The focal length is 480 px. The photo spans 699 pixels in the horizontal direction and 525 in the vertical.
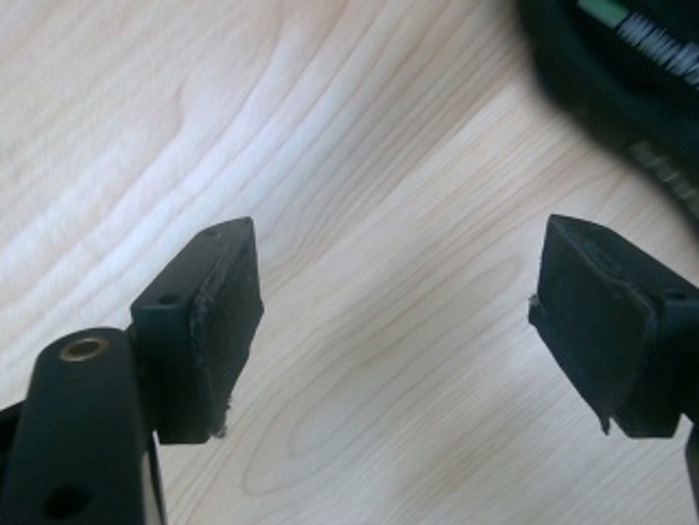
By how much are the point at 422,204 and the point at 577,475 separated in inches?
4.20

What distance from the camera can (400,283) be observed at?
0.168 m

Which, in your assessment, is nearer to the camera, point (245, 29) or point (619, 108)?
point (619, 108)

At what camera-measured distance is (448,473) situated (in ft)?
0.530

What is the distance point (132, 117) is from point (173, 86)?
0.065ft

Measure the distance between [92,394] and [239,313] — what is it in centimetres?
3.4

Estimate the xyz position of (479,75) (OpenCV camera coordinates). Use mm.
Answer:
(47, -68, 169)

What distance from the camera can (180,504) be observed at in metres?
0.172

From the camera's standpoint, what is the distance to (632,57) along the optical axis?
14.2 cm

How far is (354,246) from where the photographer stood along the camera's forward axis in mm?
171

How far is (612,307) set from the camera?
0.079 m

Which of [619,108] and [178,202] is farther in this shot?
[178,202]

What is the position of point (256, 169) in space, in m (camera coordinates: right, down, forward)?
(-0.034, -0.034, 0.177)

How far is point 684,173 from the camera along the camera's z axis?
14.5cm

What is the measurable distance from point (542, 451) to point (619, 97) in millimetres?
119

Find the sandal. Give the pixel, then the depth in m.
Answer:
(693,99), 0.136 m

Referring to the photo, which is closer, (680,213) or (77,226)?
(680,213)

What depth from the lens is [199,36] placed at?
0.183 m
